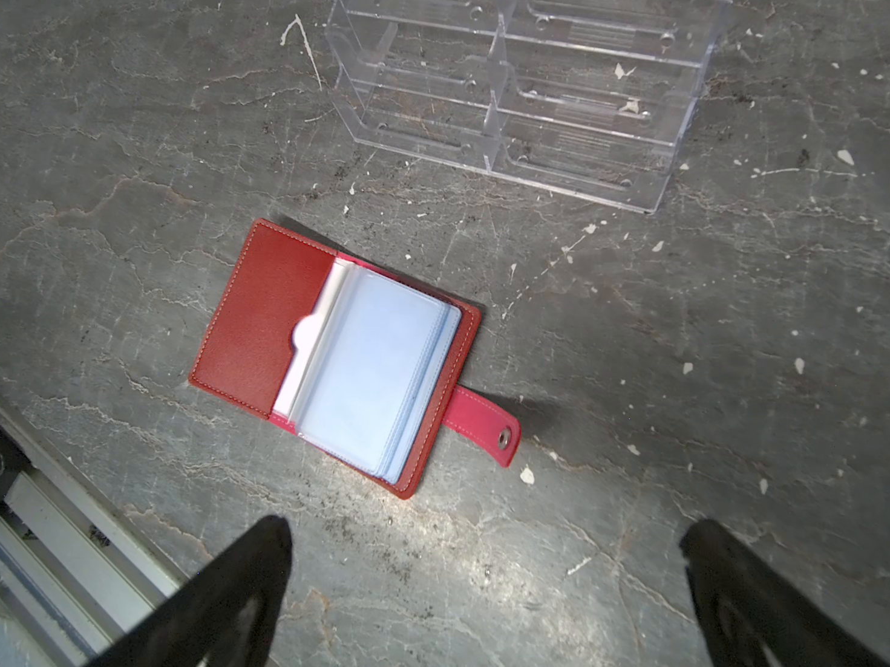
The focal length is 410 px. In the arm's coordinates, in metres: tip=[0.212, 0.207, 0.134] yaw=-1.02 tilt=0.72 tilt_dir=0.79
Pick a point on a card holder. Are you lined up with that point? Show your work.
Card holder: at (267, 338)
Spot straight below the gripper: (534, 462)
Offset right in the picture ≈ -0.161 m
Offset up in the picture ≈ 0.065 m
Picture right, in the arm's axes = (cos(yaw), sin(yaw)) = (cos(-1.02), sin(-1.02)) = (0.523, -0.852)
Picture up, in the arm's axes = (-sin(yaw), cos(yaw)) = (0.852, 0.523)
Move = offset right × picture right + offset up × picture up = -0.161 × (0.523, -0.852) + 0.065 × (0.852, 0.523) = (-0.029, 0.171) m
Target = tip + move = (0.212, 0.207) + (-0.029, 0.171) = (0.183, 0.378) m
Distance to move = √((-0.029)² + 0.171²) = 0.173 m
Lined up (within 0.02 m)? 0.173 ≥ 0.02, so no
